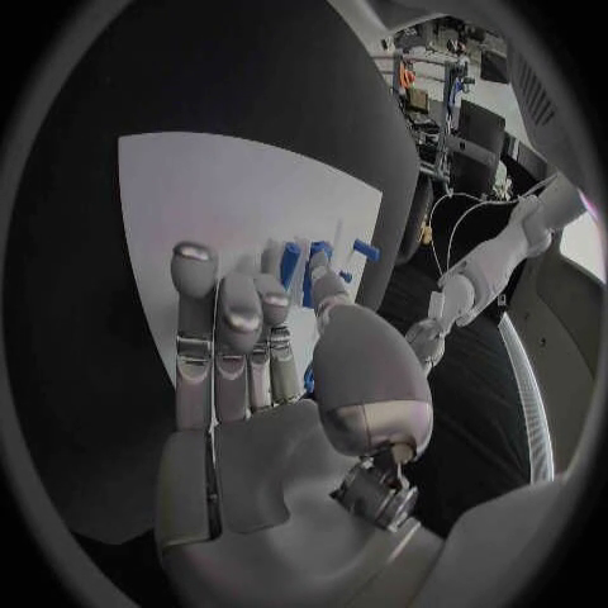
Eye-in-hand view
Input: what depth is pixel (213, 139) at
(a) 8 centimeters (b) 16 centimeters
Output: (a) 8 centimeters
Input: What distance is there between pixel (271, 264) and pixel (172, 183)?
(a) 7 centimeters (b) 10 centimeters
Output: (b) 10 centimeters
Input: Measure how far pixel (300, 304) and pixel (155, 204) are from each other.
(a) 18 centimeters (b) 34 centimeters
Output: (a) 18 centimeters
